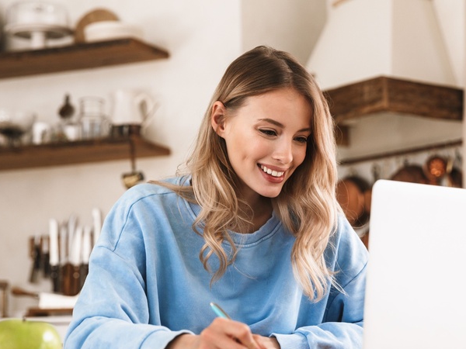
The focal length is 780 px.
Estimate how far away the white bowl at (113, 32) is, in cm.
342.4
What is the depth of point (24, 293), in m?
3.488
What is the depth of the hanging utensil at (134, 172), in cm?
337.7
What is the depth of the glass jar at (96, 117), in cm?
347.5
